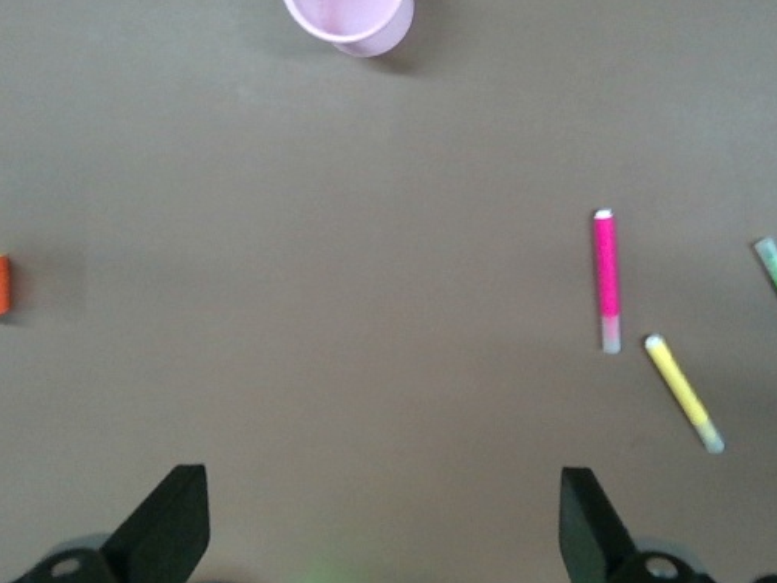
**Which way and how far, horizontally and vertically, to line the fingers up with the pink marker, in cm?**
Right 17.5 centimeters, then up 2.3 centimeters

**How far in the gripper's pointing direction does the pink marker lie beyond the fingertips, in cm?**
About 38.1 centimeters

